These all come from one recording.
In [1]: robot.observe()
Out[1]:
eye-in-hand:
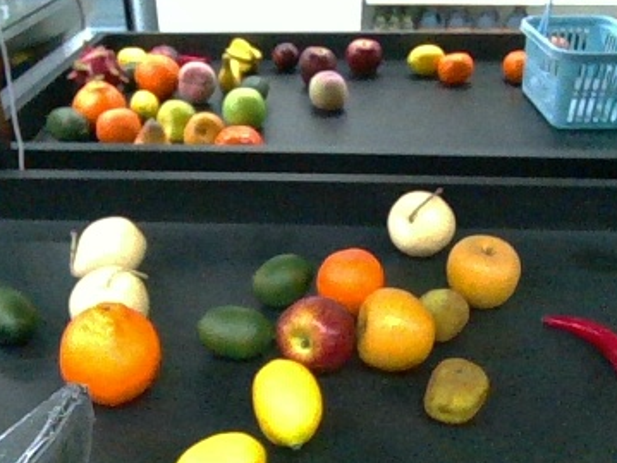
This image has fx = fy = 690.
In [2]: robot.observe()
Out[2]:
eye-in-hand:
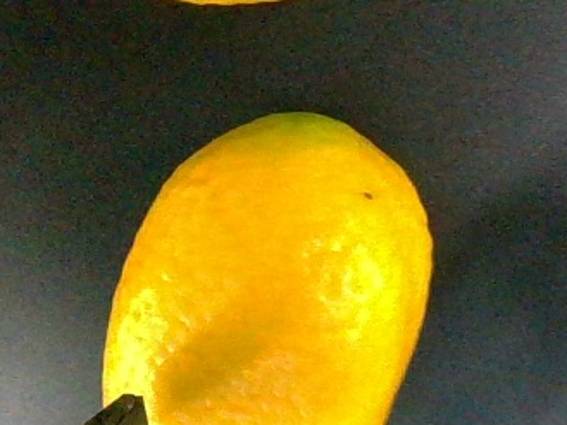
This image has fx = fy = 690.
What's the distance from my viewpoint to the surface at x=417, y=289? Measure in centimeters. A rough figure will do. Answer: 12 cm
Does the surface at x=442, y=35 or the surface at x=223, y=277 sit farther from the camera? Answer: the surface at x=442, y=35
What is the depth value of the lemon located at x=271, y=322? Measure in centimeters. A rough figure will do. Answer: 11 cm
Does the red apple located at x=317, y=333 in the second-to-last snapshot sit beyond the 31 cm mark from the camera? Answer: yes
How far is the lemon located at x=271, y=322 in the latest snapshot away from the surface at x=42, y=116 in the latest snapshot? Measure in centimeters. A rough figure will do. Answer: 9 cm
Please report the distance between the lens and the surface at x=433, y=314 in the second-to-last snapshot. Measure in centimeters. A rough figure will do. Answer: 77 cm
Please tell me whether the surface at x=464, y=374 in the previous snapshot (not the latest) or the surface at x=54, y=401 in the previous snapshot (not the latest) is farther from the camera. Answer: the surface at x=464, y=374 in the previous snapshot (not the latest)
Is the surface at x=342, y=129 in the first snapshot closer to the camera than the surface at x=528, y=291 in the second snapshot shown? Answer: no
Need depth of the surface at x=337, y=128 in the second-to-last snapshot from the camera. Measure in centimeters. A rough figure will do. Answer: 149 cm
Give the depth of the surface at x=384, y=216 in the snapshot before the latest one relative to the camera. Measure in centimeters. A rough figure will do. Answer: 103 cm
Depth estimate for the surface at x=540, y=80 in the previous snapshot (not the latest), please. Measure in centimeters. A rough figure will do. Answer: 155 cm
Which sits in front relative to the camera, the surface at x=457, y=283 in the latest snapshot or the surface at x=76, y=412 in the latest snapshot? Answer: the surface at x=457, y=283 in the latest snapshot
